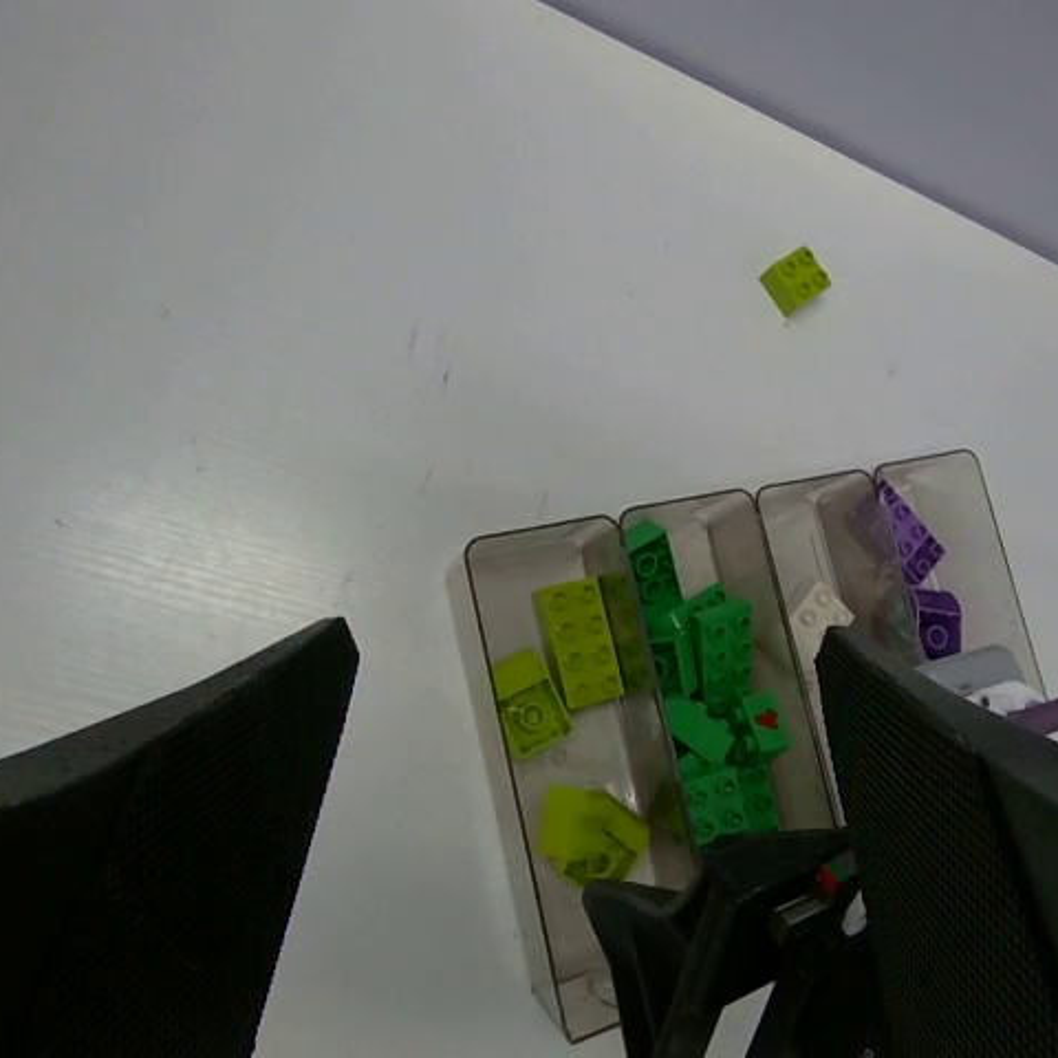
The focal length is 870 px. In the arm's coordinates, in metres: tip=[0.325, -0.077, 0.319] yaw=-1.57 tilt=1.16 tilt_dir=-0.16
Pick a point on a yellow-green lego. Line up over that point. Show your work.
Yellow-green lego: pixel (792, 281)
Spot straight below the gripper: (396, 710)
Offset right in the picture ≈ 0.219 m
Offset up in the picture ≈ 0.270 m
Picture right, in the arm's axes = (cos(yaw), sin(yaw)) = (cos(-1.57), sin(-1.57)) = (0.001, -1.000)
Picture up, in the arm's axes = (-sin(yaw), cos(yaw)) = (1.000, 0.001)
Move = offset right × picture right + offset up × picture up = 0.219 × (0.001, -1.000) + 0.270 × (1.000, 0.001) = (0.270, -0.219) m
Goal = tip + move = (0.325, -0.077) + (0.270, -0.219) = (0.595, -0.296) m
Length of the move = √(0.270² + (-0.219)²) = 0.348 m
Lined up already (within 0.02 m)? 0.348 ≥ 0.02, so no
